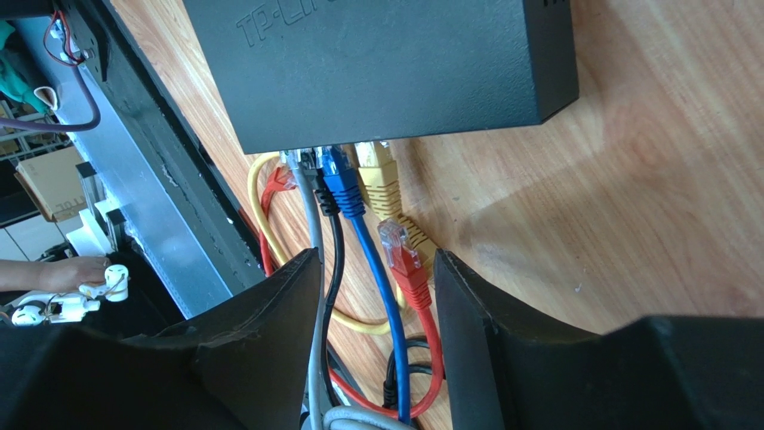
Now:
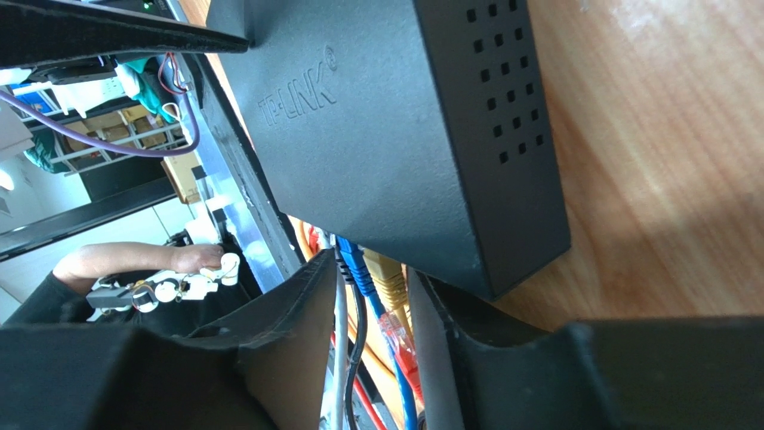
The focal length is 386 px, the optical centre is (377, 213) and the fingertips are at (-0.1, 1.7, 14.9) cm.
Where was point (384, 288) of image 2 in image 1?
[381, 195]
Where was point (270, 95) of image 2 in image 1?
[260, 6]
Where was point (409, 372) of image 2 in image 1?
[409, 275]
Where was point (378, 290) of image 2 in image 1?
[372, 202]
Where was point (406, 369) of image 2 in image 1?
[405, 270]
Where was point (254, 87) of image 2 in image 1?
[232, 6]
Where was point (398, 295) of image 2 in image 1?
[398, 202]
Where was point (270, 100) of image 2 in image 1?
[259, 12]
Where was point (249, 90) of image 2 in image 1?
[224, 10]
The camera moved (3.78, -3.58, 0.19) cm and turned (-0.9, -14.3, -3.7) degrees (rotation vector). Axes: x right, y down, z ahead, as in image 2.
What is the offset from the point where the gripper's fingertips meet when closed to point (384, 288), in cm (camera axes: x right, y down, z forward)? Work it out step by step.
In image 1: (381, 195)
Lens distortion: small
Without the rotation = (381, 195) rotated by (0.9, 14.3, 3.7) degrees = (481, 192)
Shift in x = 481 - 384 = 97 px
Pixels from centre = 481 - 377 = 104 px
Depth = (focal length * move right - pixels from centre * move ahead) / shift = (386 * 3.78 - 104 * 0.19) / 97 = (1459.08 - 19.76) / 97 = 1439.32 / 97 = 14.8 cm
Right of the camera = (x - centre x) * depth / focal length = (384 - 377) * 14.8 / 386 = 0.3 cm
Down from the camera = (y - centre y) * depth / focal length = (288 - 213) * 14.8 / 386 = 2.9 cm
From the fingertips = (right, down, depth) - fingertips = (0.3, 2.9, 14.8) - (-0.1, 1.7, 14.9) = (0.4, 1.2, -0.1) cm
Between the fingers? yes
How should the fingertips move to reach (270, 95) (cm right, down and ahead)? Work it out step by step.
In image 1: (260, 6)
Lens distortion: small
Without the rotation = (260, 6) rotated by (0.9, 14.3, 3.7) degrees = (372, 2)
Shift in x = 372 - 270 = 102 px
Pixels from centre = 372 - 377 = -5 px
Depth = (focal length * move right - pixels from centre * move ahead) / shift = (386 * 3.78 - (-5) * 0.19) / 102 = (1459.08 - (-0.95)) / 102 = 1460.03 / 102 = 14.3 cm
Right of the camera = (x - centre x) * depth / focal length = (270 - 377) * 14.3 / 386 = -4.0 cm
Down from the camera = (y - centre y) * depth / focal length = (95 - 213) * 14.3 / 386 = -4.4 cm
From the fingertips = (right, down, depth) - fingertips = (-4.0, -4.4, 14.3) - (-0.1, 1.7, 14.9) = (-3.9, -6.1, -0.6) cm
Between the fingers? no
